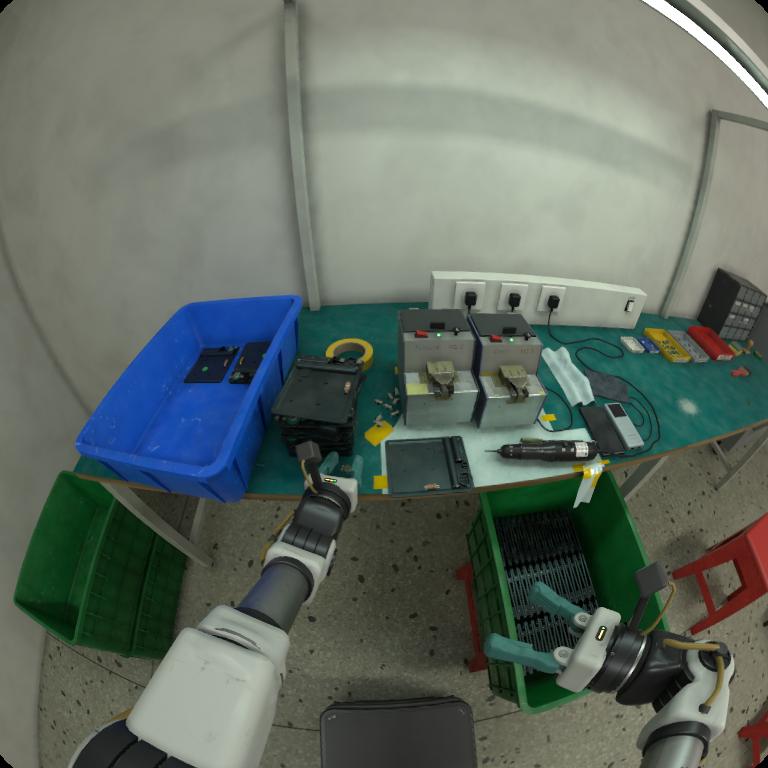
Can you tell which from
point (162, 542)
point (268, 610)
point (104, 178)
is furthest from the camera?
point (162, 542)

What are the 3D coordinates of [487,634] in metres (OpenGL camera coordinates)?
(0.264, -0.639, -0.618)

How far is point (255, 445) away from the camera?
54.8 centimetres

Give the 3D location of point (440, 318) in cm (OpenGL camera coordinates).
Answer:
(11.1, 12.9, -61.9)

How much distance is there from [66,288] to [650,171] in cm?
221.8

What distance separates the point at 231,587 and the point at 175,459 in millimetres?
784

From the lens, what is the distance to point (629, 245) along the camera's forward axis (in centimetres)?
84.4

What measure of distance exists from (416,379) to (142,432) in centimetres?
61.7

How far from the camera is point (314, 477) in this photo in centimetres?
40.5

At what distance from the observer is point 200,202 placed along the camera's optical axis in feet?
2.387

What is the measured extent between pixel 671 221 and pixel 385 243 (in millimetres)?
1103

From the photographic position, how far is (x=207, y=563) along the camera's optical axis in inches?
38.92

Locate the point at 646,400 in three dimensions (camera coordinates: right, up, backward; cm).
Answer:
(69.0, -4.3, -65.0)

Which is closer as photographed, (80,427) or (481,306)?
(481,306)

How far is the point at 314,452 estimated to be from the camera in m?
0.390

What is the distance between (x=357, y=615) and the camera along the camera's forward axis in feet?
3.048

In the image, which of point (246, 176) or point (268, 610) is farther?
point (246, 176)

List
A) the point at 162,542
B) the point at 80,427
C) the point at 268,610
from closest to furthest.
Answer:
the point at 268,610
the point at 162,542
the point at 80,427

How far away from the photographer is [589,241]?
2.792ft

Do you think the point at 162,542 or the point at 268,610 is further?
the point at 162,542

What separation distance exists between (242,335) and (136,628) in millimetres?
1030

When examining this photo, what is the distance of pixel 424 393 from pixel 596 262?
875 millimetres

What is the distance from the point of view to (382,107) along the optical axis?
1.985 ft
